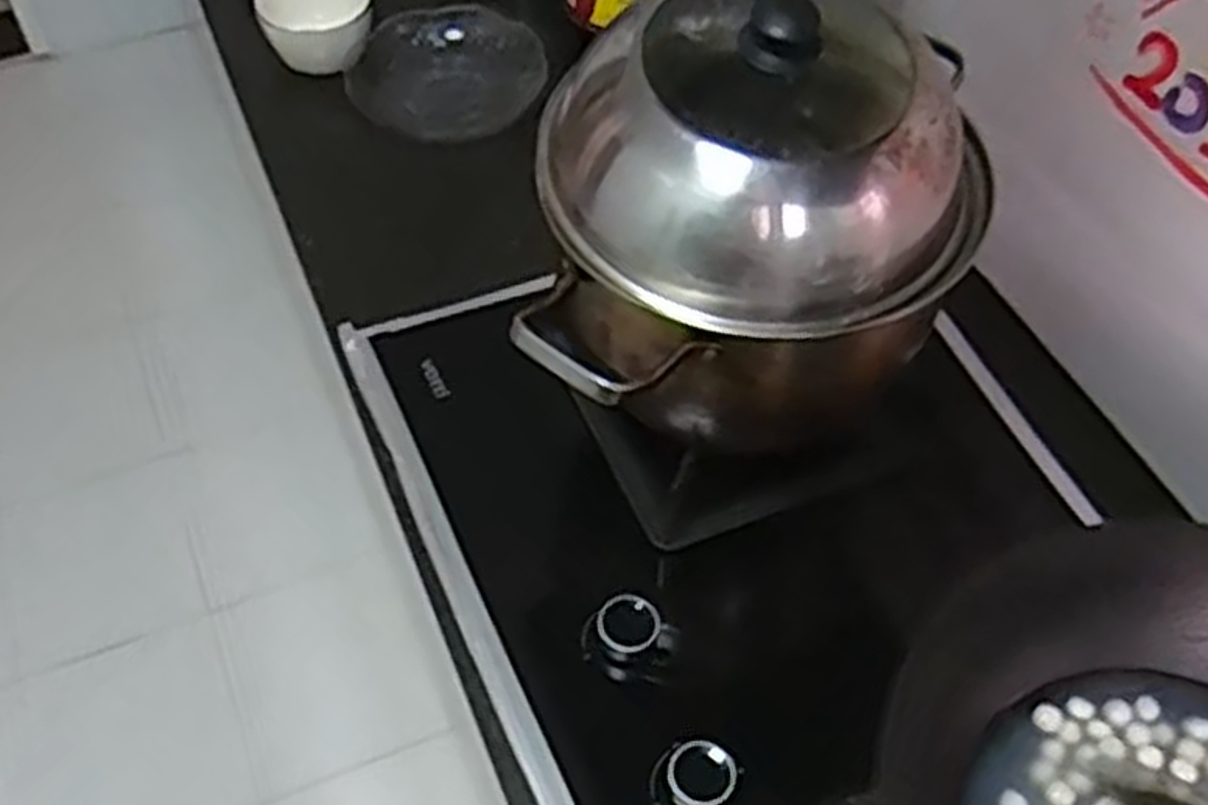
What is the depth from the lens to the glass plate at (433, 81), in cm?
110.8
